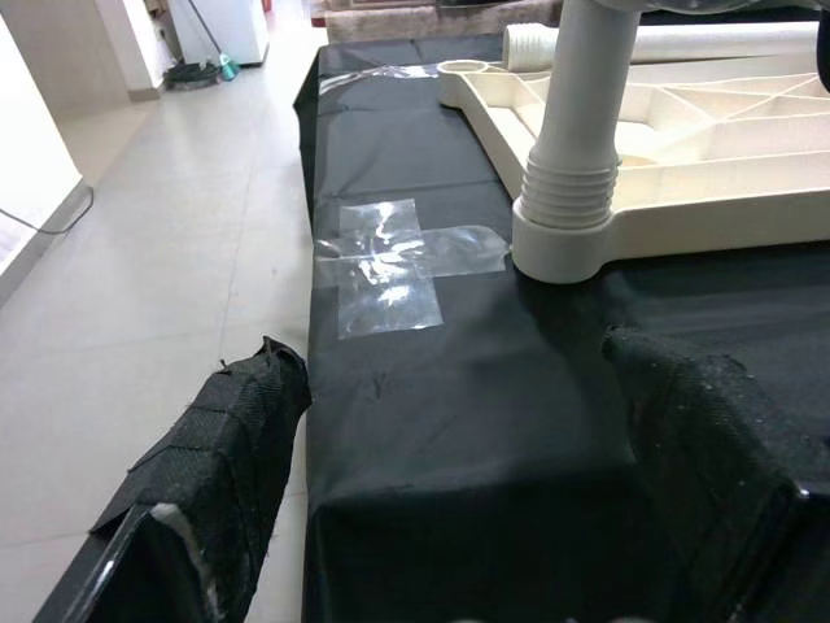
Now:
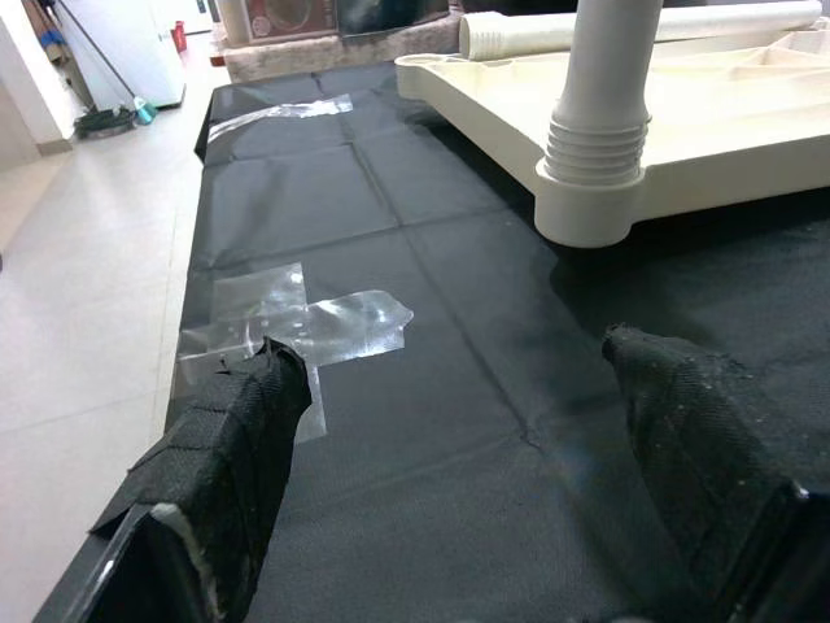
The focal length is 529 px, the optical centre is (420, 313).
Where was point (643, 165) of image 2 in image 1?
moved
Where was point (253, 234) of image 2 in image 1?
[369, 172]
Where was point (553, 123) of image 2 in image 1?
moved
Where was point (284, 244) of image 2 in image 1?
[397, 183]
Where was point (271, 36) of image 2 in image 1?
[370, 3]
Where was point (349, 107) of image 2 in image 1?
hidden
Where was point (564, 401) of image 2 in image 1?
[645, 324]
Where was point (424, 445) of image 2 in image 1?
[526, 342]
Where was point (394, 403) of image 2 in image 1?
[500, 309]
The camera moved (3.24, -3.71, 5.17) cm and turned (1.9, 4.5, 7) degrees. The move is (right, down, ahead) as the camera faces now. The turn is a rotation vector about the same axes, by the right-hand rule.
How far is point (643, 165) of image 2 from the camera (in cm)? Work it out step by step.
Match in image 1: it moved, so can't triangulate
Estimated depth ≈ 27.1 cm
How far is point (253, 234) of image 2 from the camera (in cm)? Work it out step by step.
Match in image 1: (369, 172)
Lens distortion: small
Corrected for the turn = (369, 172) rotated by (-1.9, -4.5, -7) degrees = (311, 199)
Disparity in x = 311 - 253 = 58 px
Pixels from centre = 311 - 420 = -109 px
Depth = (focal length · move right - pixels from centre · move ahead) / disparity = (529 · 3.24 - (-109) · 5.17) / 58 = (1713.96 - (-563.53)) / 58 = 2277.49 / 58 = 39.3 cm
